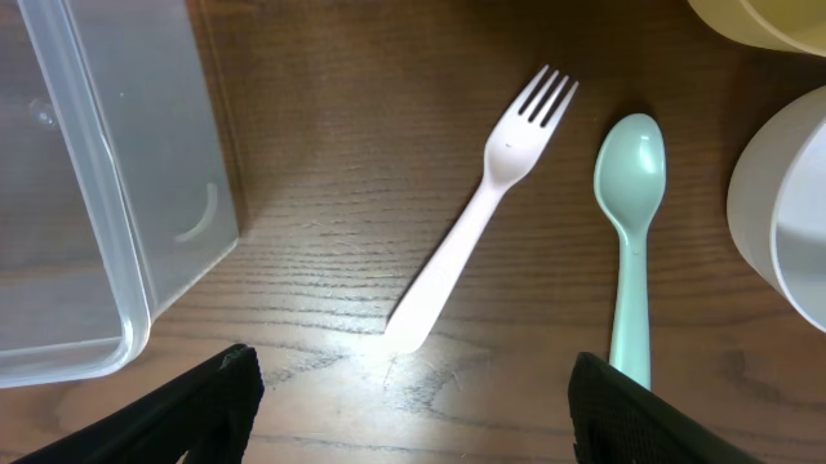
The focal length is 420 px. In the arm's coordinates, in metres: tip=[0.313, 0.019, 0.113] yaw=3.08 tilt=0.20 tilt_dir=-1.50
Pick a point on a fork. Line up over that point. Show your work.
Fork: pixel (529, 121)
Spot straight below the gripper: (417, 242)
Offset right in the image ≈ 0.053 m
Offset up in the image ≈ 0.060 m
Image right, in the arm's axes = (cos(yaw), sin(yaw)) = (cos(3.08), sin(3.08)) = (-0.998, 0.062)
Image up, in the arm's axes = (-sin(yaw), cos(yaw)) = (-0.062, -0.998)
Move = offset right × image right + offset up × image up = 0.053 × (-0.998, 0.062) + 0.060 × (-0.062, -0.998) = (-0.057, -0.057) m
Target = tip + move = (0.313, 0.019) + (-0.057, -0.057) = (0.256, -0.038) m
Length of the move = √((-0.057)² + (-0.057)²) = 0.081 m
Lined up before moving (within 0.02 m)? 0.081 ≥ 0.02, so no
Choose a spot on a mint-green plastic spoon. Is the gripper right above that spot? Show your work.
Mint-green plastic spoon: pixel (629, 174)
Spot straight below the gripper: (417, 242)
Offset right in the image ≈ 0.100 m
Offset up in the image ≈ 0.036 m
Image right, in the arm's axes = (cos(yaw), sin(yaw)) = (cos(3.08), sin(3.08)) = (-0.998, 0.062)
Image up, in the arm's axes = (-sin(yaw), cos(yaw)) = (-0.062, -0.998)
Move = offset right × image right + offset up × image up = 0.100 × (-0.998, 0.062) + 0.036 × (-0.062, -0.998) = (-0.102, -0.030) m
Target = tip + move = (0.313, 0.019) + (-0.102, -0.030) = (0.211, -0.011) m
Length of the move = √((-0.102)² + (-0.030)²) = 0.106 m
Lined up (within 0.02 m)? 0.106 ≥ 0.02, so no
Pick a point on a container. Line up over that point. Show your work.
Container: pixel (93, 294)
Spot straight below the gripper: (417, 242)
Offset right in the image ≈ -0.183 m
Offset up in the image ≈ -0.034 m
Image right, in the arm's axes = (cos(yaw), sin(yaw)) = (cos(3.08), sin(3.08)) = (-0.998, 0.062)
Image up, in the arm's axes = (-sin(yaw), cos(yaw)) = (-0.062, -0.998)
Move = offset right × image right + offset up × image up = -0.183 × (-0.998, 0.062) + (-0.034) × (-0.062, -0.998) = (0.185, 0.023) m
Target = tip + move = (0.313, 0.019) + (0.185, 0.023) = (0.498, 0.042) m
Length of the move = √(0.185² + 0.023²) = 0.186 m
Lined up before moving (within 0.02 m)? 0.186 ≥ 0.02, so no
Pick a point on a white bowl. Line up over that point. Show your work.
White bowl: pixel (776, 208)
Spot straight below the gripper: (417, 242)
Offset right in the image ≈ 0.141 m
Offset up in the image ≈ 0.028 m
Image right, in the arm's axes = (cos(yaw), sin(yaw)) = (cos(3.08), sin(3.08)) = (-0.998, 0.062)
Image up, in the arm's axes = (-sin(yaw), cos(yaw)) = (-0.062, -0.998)
Move = offset right × image right + offset up × image up = 0.141 × (-0.998, 0.062) + 0.028 × (-0.062, -0.998) = (-0.142, -0.019) m
Target = tip + move = (0.313, 0.019) + (-0.142, -0.019) = (0.171, 0.000) m
Length of the move = √((-0.142)² + (-0.019)²) = 0.143 m
Lined up before moving (within 0.02 m)? 0.143 ≥ 0.02, so no
